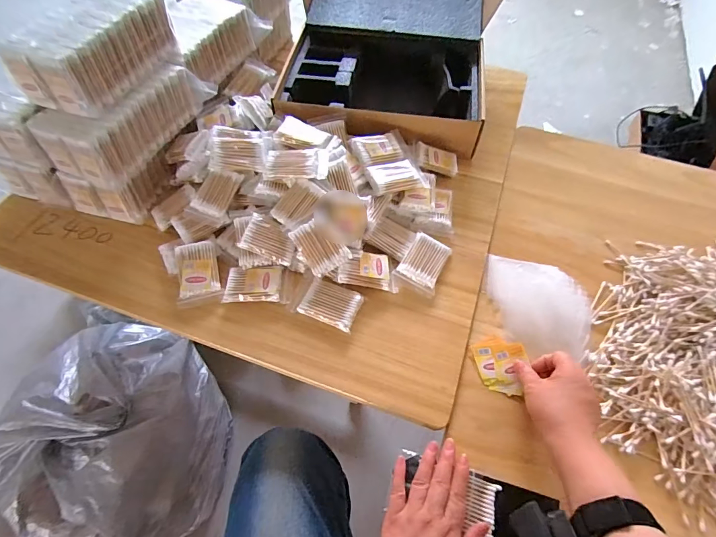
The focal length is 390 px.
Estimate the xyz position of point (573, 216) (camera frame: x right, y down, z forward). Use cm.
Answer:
(36.6, -8.8, 65.4)

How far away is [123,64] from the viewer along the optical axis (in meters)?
0.537

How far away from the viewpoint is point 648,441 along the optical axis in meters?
0.449

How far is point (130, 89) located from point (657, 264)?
80.8cm

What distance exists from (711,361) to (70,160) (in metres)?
0.892

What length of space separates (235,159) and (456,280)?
1.241 feet

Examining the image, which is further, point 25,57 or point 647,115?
point 647,115

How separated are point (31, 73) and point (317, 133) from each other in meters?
0.373

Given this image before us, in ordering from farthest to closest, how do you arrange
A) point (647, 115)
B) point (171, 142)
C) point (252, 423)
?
point (647, 115) > point (252, 423) > point (171, 142)

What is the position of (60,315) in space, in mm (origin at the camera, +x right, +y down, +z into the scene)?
(-1011, 161, 1309)

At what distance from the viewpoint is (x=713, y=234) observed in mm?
625

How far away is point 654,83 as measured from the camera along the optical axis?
1929mm

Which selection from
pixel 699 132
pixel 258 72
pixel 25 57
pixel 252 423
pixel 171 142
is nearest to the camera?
pixel 25 57

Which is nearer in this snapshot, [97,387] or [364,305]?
[364,305]

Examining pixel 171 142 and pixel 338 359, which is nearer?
pixel 338 359

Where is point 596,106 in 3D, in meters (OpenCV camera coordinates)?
(1.057, -0.717, 1.708)

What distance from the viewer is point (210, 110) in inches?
26.73

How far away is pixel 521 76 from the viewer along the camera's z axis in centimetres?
82.6

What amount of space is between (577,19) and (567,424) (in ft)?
8.669

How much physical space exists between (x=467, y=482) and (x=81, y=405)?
0.771 metres

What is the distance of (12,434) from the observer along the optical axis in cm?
72.2

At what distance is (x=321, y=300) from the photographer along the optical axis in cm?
52.6

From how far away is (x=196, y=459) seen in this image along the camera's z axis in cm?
81.8
